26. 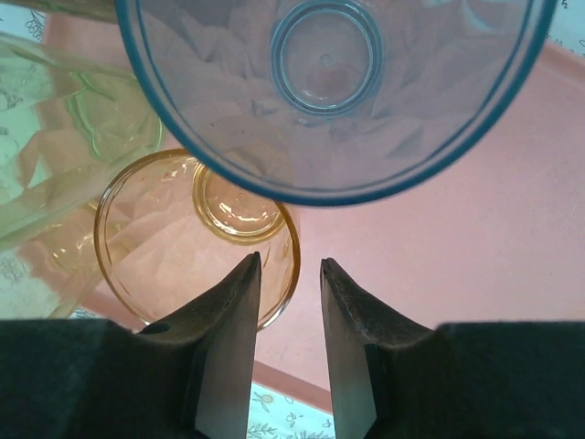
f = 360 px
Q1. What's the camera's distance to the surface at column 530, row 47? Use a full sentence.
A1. The distance from the camera to the surface at column 530, row 47 is 7 centimeters.

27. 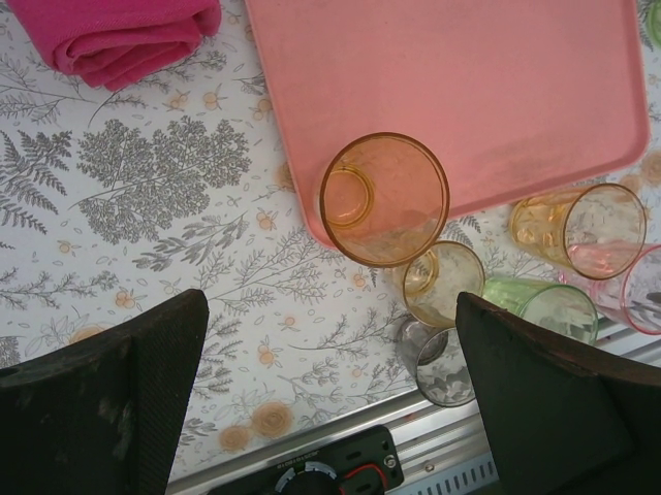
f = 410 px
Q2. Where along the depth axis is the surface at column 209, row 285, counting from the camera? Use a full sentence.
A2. In this image, the depth of the surface at column 209, row 285 is roughly 38 centimeters.

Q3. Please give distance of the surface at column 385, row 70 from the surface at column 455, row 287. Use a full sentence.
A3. A straight line from the surface at column 385, row 70 to the surface at column 455, row 287 would be 21 centimeters long.

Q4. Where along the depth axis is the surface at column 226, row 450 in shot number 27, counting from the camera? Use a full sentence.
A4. Along the camera's viewing axis, the surface at column 226, row 450 in shot number 27 is 40 centimeters out.

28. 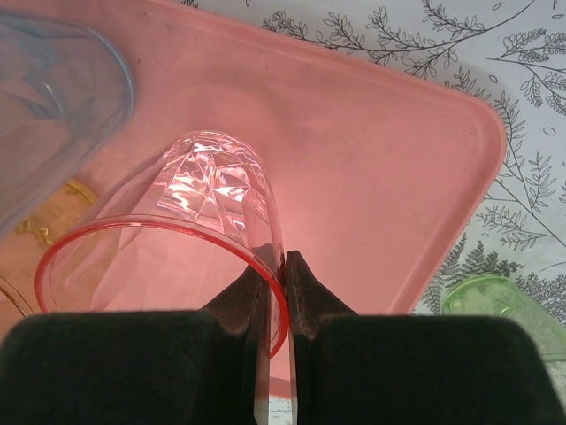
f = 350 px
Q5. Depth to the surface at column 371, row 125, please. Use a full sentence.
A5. The scene depth at the surface at column 371, row 125 is 19 centimeters.

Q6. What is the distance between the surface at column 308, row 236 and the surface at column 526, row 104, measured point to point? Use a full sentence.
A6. The vector from the surface at column 308, row 236 to the surface at column 526, row 104 has a length of 14 centimeters.

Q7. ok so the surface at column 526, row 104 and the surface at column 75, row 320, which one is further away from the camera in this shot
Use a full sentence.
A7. For the surface at column 526, row 104 versus the surface at column 75, row 320, the deeper object is the surface at column 526, row 104.

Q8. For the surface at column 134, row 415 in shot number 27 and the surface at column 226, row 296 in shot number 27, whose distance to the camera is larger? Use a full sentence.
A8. Of the surface at column 134, row 415 in shot number 27 and the surface at column 226, row 296 in shot number 27, the more distant from the viewpoint is the surface at column 226, row 296 in shot number 27.

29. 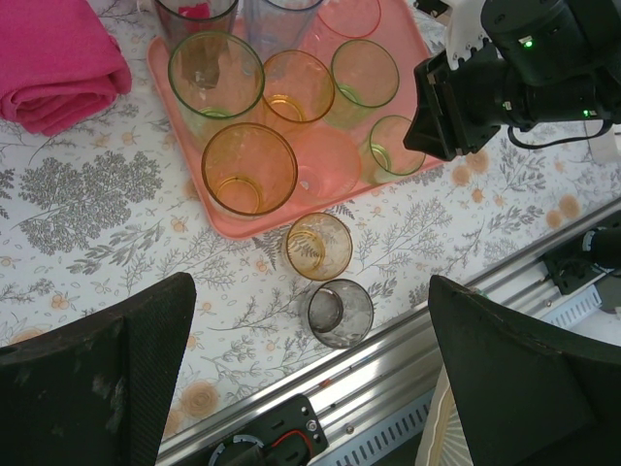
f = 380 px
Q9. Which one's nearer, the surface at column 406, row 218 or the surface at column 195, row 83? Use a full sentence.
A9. The surface at column 406, row 218 and the surface at column 195, row 83 differ in depth, and the closer of them is the surface at column 195, row 83.

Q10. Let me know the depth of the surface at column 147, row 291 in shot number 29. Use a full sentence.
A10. The image puts the surface at column 147, row 291 in shot number 29 at a depth of 12 centimeters.

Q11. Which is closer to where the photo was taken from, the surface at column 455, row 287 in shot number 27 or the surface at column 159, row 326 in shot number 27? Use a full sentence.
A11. Between the surface at column 455, row 287 in shot number 27 and the surface at column 159, row 326 in shot number 27, the one more in the foreground is the surface at column 159, row 326 in shot number 27.

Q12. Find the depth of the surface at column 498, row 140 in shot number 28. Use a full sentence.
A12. Along the camera's viewing axis, the surface at column 498, row 140 in shot number 28 is 19 centimeters out.

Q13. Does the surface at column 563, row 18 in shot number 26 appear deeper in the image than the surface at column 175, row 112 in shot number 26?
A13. Yep

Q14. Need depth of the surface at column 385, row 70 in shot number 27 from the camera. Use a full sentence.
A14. The surface at column 385, row 70 in shot number 27 appears at a camera distance of 38 centimeters.

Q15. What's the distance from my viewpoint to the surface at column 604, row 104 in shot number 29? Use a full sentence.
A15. Along the camera's viewing axis, the surface at column 604, row 104 in shot number 29 is 26 centimeters out.

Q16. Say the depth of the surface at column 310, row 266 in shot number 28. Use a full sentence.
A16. Measured from the camera, the surface at column 310, row 266 in shot number 28 is 24 centimeters away.

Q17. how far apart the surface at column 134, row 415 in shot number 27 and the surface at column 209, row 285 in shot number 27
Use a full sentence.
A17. The actual distance between the surface at column 134, row 415 in shot number 27 and the surface at column 209, row 285 in shot number 27 is close to 29 centimeters.

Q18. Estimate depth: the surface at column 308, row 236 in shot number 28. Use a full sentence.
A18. From the look of it, the surface at column 308, row 236 in shot number 28 is 23 centimeters from the camera.

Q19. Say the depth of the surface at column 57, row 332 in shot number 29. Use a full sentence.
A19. Measured from the camera, the surface at column 57, row 332 in shot number 29 is 9 centimeters away.

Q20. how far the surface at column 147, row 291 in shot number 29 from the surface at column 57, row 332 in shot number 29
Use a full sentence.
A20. Measured in 3D, the distance from the surface at column 147, row 291 in shot number 29 to the surface at column 57, row 332 in shot number 29 is 3 centimeters.

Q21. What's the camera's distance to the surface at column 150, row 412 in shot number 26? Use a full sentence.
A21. The estimated depth of the surface at column 150, row 412 in shot number 26 from the camera is 5 centimeters.

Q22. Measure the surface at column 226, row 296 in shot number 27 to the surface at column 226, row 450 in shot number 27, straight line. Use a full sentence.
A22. The surface at column 226, row 296 in shot number 27 and the surface at column 226, row 450 in shot number 27 sit about 16 centimeters from each other.

